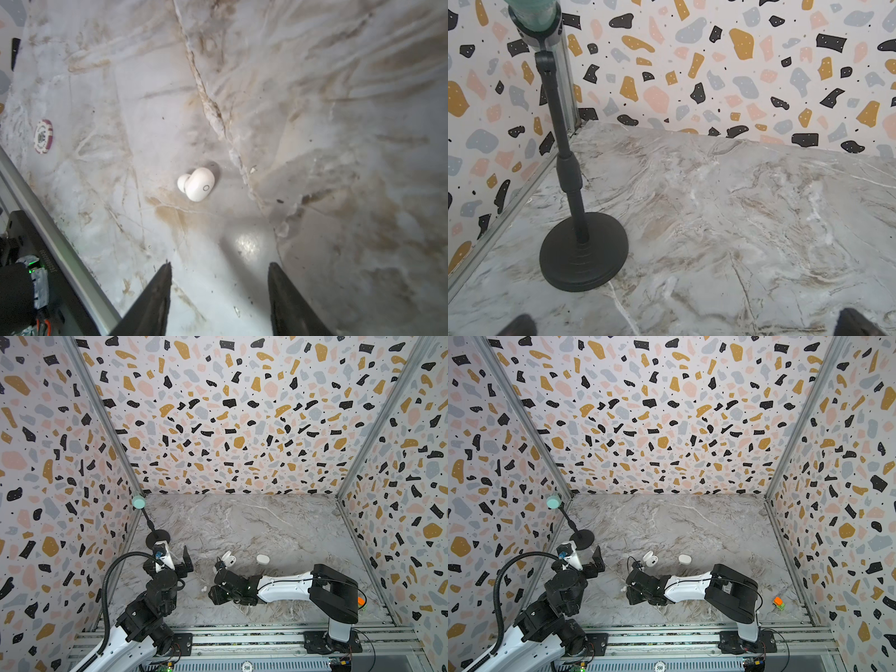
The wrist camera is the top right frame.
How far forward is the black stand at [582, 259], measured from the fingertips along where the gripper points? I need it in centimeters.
23.2 cm.

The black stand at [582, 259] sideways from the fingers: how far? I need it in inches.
Left: 5.0 in.

